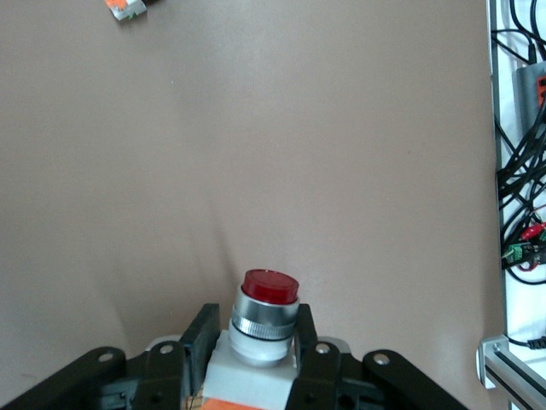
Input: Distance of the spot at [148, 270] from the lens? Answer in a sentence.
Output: From where the picture was taken, the spot at [148, 270] is about 43.8 cm away.
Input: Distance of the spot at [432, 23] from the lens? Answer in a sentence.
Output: From where the picture was taken, the spot at [432, 23] is about 40.5 cm away.
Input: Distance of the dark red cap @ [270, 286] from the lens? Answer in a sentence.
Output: From where the picture was taken, the dark red cap @ [270, 286] is about 13.2 cm away.
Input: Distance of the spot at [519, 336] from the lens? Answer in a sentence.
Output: From where the picture was taken, the spot at [519, 336] is about 50.3 cm away.
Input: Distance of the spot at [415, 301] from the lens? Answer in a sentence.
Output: From where the picture was taken, the spot at [415, 301] is about 47.5 cm away.
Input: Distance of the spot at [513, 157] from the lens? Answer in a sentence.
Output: From where the picture was taken, the spot at [513, 157] is about 44.1 cm away.
